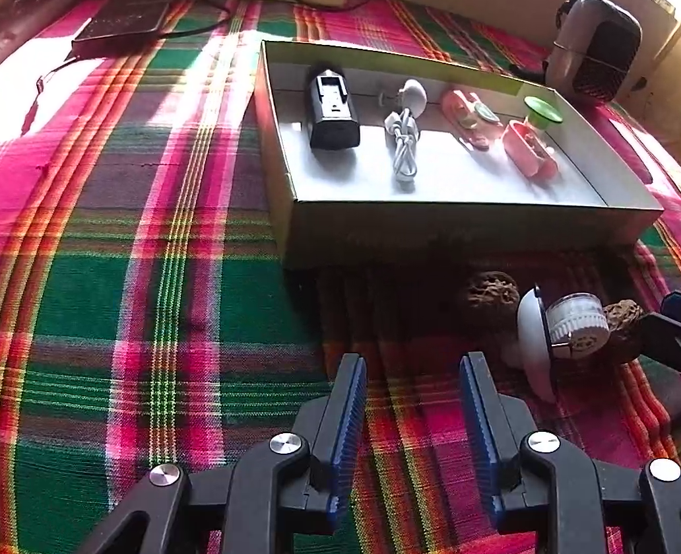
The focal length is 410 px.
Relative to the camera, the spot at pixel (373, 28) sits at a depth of 0.372m.
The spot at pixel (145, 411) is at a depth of 0.118m.
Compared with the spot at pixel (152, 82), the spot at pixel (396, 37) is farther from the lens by 0.137m.
